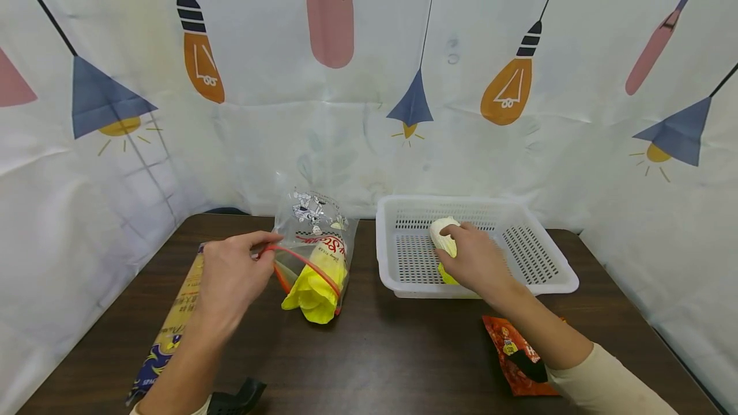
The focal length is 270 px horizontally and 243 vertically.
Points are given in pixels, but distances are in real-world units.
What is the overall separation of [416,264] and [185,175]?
0.57m

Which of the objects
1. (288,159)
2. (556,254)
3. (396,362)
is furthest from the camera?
(288,159)

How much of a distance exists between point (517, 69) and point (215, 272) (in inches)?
21.59

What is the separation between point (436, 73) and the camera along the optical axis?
1.605 ft

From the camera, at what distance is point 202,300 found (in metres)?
0.29

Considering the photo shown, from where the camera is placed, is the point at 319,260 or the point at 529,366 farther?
the point at 319,260

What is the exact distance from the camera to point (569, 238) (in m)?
0.71

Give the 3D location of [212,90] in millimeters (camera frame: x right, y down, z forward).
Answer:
(-303, -237, 484)

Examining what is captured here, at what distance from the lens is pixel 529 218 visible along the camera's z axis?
0.59 m

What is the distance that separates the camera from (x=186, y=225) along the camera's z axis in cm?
66.2

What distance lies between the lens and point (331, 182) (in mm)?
647

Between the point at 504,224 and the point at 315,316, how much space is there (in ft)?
1.60

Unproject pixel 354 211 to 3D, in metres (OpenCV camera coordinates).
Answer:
(-0.066, 0.010, 0.685)

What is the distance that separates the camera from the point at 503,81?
0.46m

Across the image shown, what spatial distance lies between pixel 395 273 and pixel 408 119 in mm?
347

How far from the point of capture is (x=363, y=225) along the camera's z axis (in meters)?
0.70

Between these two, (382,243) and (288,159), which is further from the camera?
(288,159)

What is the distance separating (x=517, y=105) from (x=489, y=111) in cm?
5.6

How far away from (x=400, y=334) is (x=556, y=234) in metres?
0.55

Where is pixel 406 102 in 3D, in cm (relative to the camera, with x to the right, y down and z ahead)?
(4.9, -21.4, 48.6)

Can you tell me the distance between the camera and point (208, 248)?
1.042 feet

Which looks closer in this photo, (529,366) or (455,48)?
(529,366)

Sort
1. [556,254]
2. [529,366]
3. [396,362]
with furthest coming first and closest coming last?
[556,254], [396,362], [529,366]
